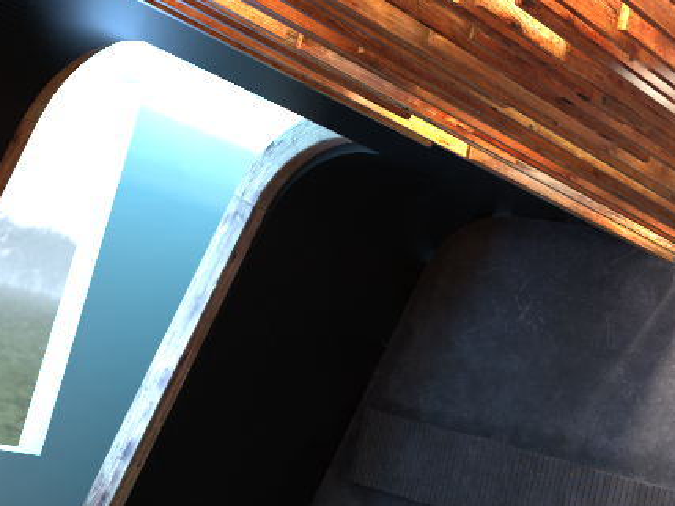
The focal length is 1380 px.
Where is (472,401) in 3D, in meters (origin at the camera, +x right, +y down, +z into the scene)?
(0.80, 0.86, 8.33)

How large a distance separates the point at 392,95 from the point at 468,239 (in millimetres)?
3597

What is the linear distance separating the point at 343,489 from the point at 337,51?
184 inches

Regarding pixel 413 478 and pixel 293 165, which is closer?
pixel 293 165

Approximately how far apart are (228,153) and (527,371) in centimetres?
239

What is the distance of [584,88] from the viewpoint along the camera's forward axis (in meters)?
4.23

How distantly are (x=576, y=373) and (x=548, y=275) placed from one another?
0.60 meters

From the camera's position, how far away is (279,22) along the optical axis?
455 cm

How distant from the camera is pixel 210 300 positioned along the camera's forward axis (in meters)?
7.52

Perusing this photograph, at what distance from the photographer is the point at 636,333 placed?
7791 mm

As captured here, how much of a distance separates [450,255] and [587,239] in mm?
939

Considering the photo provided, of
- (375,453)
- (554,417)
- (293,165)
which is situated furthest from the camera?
(375,453)

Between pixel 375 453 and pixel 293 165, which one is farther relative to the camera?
pixel 375 453

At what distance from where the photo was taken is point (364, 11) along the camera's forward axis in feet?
13.1

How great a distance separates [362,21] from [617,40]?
83 cm

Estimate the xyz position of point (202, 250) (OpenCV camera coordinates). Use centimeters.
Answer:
(-86, -2, 891)

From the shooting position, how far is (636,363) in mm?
7759

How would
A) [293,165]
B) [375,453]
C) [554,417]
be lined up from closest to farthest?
1. [293,165]
2. [554,417]
3. [375,453]

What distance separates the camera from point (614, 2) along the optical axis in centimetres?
361

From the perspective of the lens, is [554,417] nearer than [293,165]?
No

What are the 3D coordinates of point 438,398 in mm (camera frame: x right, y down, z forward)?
(608, 861, 8482)

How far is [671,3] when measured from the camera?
341 cm

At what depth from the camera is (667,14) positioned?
3409mm
